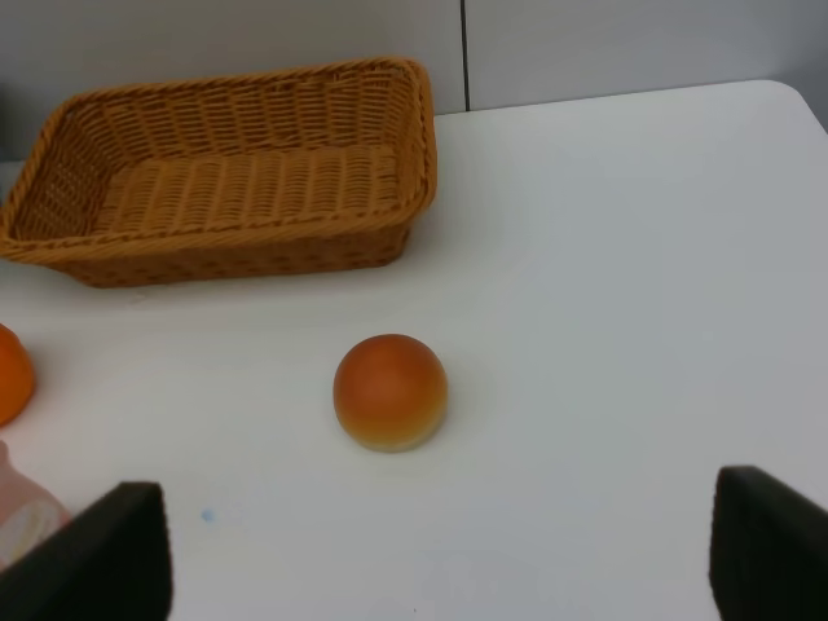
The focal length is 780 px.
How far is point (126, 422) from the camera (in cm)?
47.6
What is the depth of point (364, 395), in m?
0.420
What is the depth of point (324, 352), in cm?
49.6
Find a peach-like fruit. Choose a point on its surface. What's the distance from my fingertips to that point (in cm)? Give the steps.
Where the fingertips would meet: at (441, 516), depth ≈ 12.0 cm
Peach-like fruit: at (390, 392), depth ≈ 41.6 cm
Ahead = object depth - fingertip depth = 41.6 - 12.0 = 29.6 cm
Right of the fingertips ≈ -1.6 cm
Down from the fingertips ≈ 1.0 cm
Distance = √(ahead² + right² + down²) = √(29.6² + (-1.6)² + 1.0²) = 29.7 cm
